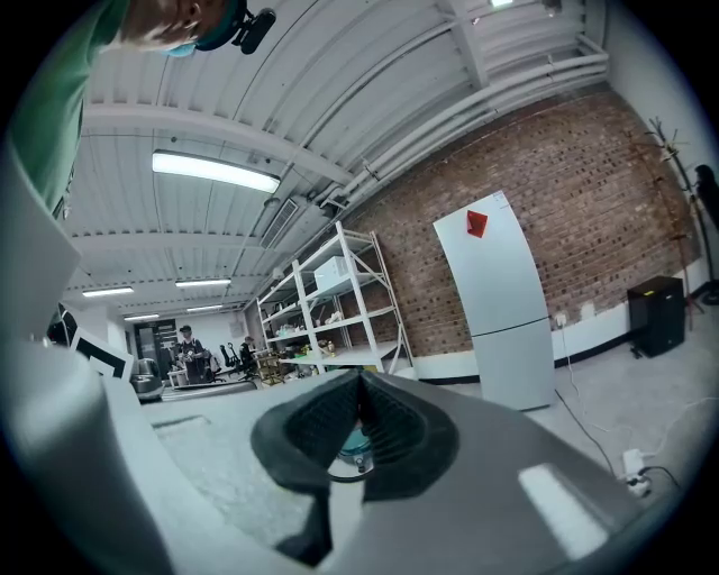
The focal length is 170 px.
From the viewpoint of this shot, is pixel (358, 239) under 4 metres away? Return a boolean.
True
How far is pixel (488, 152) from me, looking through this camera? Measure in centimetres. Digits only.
120.2
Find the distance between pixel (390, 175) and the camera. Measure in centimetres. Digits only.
176.3
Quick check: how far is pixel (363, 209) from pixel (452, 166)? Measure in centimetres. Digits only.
126.8
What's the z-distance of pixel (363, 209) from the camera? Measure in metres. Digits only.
2.283
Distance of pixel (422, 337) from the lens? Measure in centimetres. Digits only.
183.3
